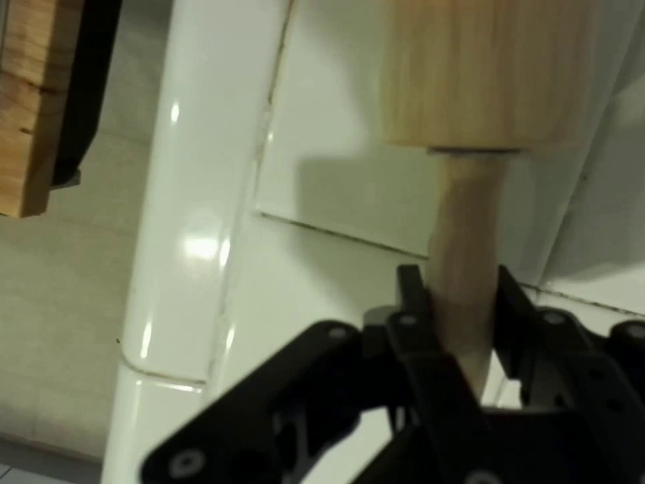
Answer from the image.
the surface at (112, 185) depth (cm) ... 112.0
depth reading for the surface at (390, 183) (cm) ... 17.5
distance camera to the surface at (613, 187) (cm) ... 16.3
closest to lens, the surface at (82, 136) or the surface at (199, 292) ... surface at (199, 292)
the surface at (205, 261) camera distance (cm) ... 19.2
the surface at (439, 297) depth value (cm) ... 14.3
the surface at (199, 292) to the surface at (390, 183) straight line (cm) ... 8.5
